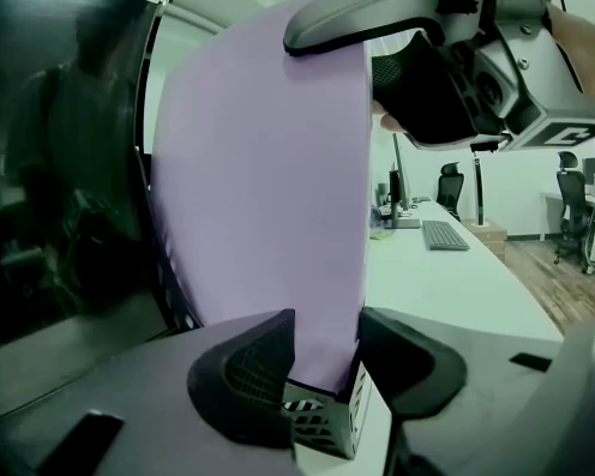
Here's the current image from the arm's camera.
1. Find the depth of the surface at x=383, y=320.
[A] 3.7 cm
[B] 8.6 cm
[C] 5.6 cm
[B]
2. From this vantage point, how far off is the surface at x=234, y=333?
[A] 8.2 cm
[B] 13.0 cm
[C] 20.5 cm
[A]
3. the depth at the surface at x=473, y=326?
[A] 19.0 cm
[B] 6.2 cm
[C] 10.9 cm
[A]
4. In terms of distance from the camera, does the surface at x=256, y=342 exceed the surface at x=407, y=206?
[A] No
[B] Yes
[A]
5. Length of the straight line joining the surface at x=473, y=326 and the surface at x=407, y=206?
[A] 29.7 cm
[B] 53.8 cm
[B]
